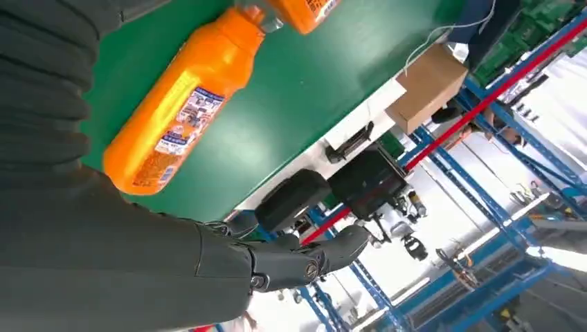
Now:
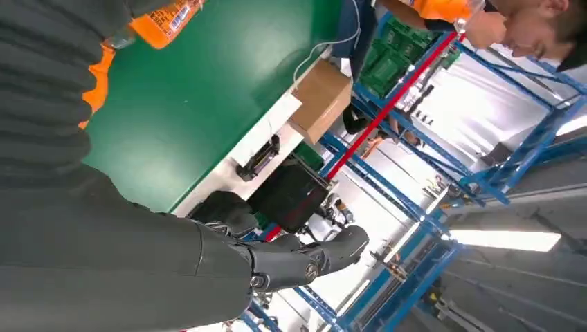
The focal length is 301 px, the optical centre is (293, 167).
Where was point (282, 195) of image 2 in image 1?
[357, 179]
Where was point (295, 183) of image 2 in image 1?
[371, 170]
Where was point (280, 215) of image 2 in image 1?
[351, 199]
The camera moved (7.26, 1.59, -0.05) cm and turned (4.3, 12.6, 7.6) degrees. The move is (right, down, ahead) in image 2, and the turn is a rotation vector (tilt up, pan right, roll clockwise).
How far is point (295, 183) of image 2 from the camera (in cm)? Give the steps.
Match in image 1: (371, 170)
Lens distortion: small
With the camera's turn undone = (371, 170) rotated by (-4.3, -12.6, -7.6) degrees = (305, 186)
Shift in x = 305 − 295 = 10 px
Pixels from centre = 305 − 293 = 12 px
Depth = (focal length × move right − pixels from centre × move ahead) / shift = (301 × 7.26 − 12 × (-0.05)) / 10 = (2185.26 − (-0.6)) / 10 = 2185.86 / 10 = 218.6 cm
